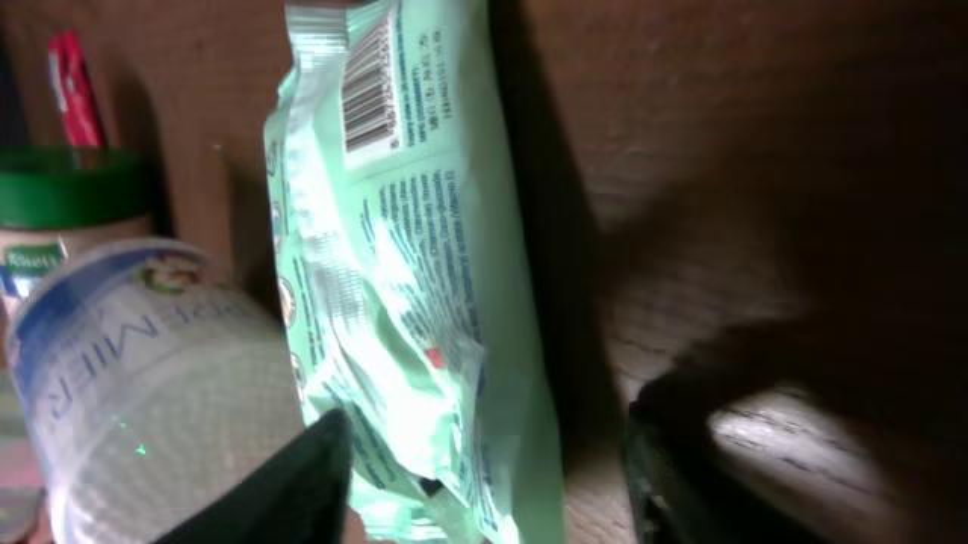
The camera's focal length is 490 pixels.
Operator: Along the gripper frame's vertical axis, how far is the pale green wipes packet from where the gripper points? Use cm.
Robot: up 3.6
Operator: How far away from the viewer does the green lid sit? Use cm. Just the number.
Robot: 21.1
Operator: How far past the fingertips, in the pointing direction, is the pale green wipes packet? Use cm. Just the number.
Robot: 0.9
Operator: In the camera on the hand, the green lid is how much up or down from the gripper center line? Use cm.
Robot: up 1.6
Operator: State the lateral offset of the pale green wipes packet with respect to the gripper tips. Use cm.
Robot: left 1.4
